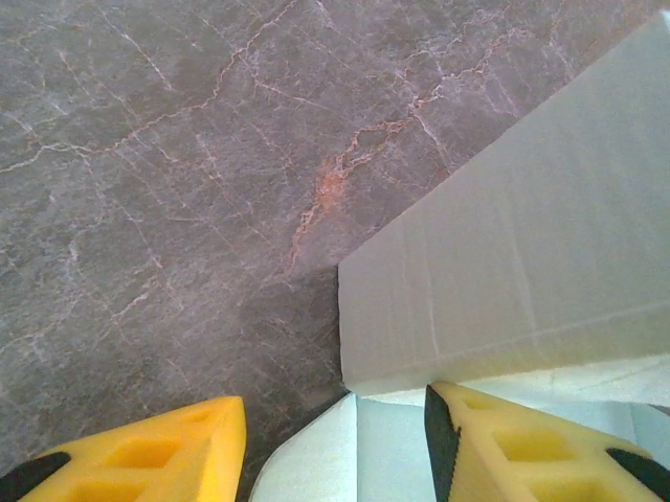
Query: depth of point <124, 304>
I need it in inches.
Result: 4.2 inches.
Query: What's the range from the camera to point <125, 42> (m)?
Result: 0.125 metres.
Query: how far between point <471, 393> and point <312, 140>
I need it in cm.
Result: 10.1 centimetres.
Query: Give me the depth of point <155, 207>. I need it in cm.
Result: 11.6 centimetres.
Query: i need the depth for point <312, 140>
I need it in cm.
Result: 14.8 centimetres.
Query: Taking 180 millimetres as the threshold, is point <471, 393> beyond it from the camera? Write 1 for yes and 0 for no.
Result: 0
